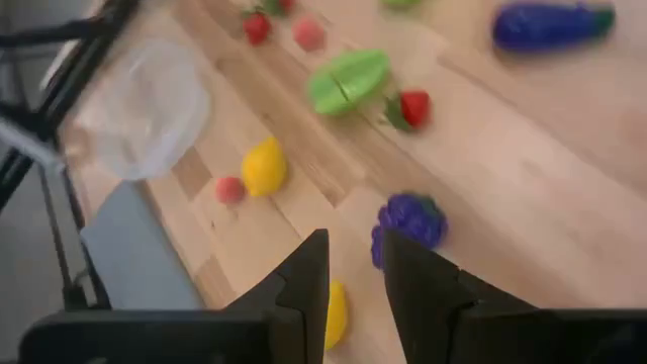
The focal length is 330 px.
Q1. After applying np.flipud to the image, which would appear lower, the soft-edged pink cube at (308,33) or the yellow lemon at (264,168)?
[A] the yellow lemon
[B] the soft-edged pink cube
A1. B

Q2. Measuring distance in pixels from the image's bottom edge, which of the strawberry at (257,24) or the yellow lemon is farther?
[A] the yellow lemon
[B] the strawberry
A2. B

